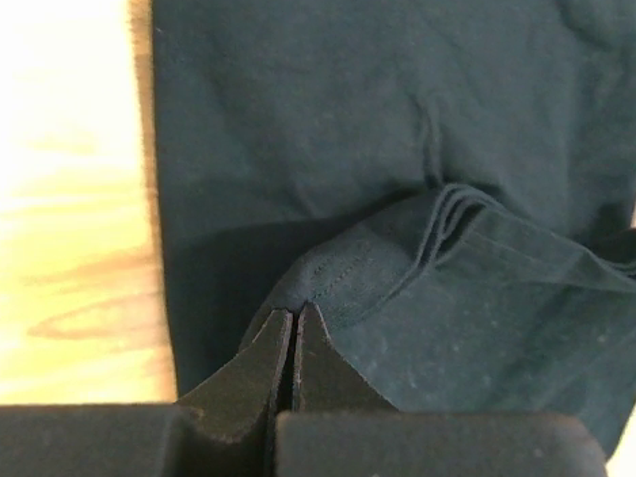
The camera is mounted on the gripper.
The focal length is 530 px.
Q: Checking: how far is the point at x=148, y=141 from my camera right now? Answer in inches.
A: approx. 6.7 in
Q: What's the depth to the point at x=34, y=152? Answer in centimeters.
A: approx. 15.7 cm
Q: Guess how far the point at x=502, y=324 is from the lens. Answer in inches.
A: approx. 10.2 in
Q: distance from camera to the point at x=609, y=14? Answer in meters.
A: approx. 0.245 m
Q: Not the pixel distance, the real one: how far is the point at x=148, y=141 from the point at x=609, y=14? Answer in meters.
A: approx. 0.216 m
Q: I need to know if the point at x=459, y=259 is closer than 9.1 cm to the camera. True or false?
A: false
